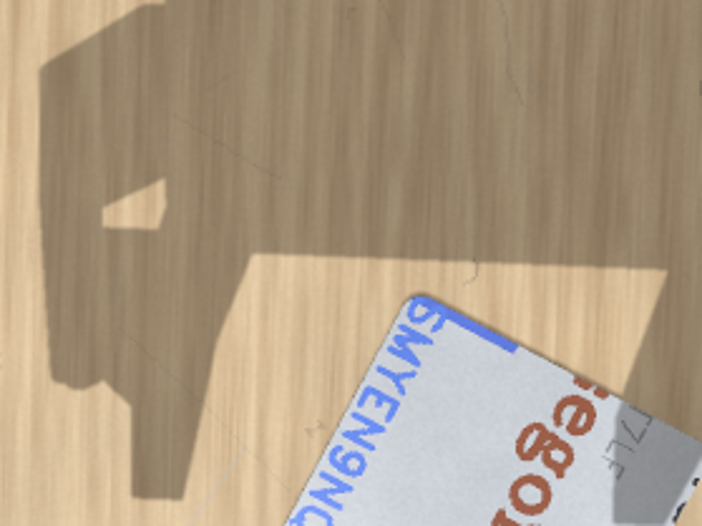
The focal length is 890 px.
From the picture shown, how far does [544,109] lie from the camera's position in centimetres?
13.8

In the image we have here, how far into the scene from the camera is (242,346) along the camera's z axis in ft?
0.465

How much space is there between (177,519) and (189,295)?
0.036 meters

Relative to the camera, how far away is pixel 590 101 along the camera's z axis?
13.8 cm

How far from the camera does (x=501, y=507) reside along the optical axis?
14.4 centimetres

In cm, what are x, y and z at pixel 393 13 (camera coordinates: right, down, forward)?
(0.7, -3.9, 13.6)

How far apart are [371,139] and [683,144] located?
0.159 ft

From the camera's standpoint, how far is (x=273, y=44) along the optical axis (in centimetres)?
13.7

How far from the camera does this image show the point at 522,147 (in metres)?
0.139

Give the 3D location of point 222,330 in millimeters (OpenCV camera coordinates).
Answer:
(-20, 11, 141)

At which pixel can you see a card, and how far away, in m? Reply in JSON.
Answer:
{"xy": [466, 512], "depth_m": 0.144}

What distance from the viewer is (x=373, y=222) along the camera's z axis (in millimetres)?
140

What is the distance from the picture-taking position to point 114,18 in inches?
5.35
